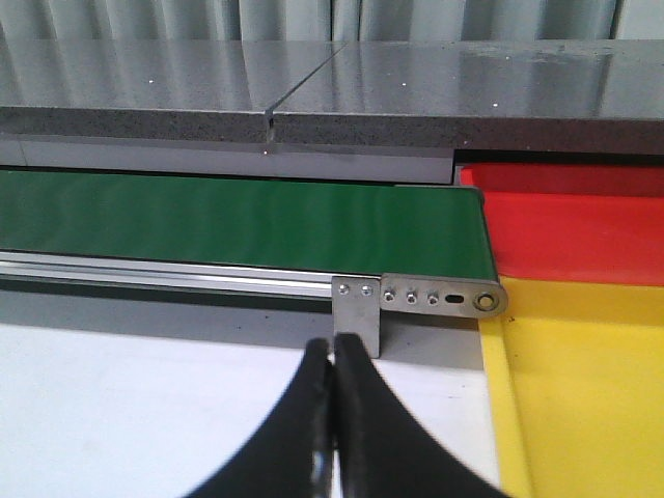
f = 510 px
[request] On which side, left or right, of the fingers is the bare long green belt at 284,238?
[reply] Left, I think.
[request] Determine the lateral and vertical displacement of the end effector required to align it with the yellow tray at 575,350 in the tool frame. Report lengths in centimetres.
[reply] Shift 17.2 cm right and 13.4 cm down.
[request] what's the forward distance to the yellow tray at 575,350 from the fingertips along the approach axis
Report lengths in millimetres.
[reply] Something like 220 mm.
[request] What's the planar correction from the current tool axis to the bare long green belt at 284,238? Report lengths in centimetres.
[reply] Go 3.8 cm left and 6.6 cm down.
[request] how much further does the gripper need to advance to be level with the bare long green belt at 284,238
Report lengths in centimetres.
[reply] About 26.5 cm.
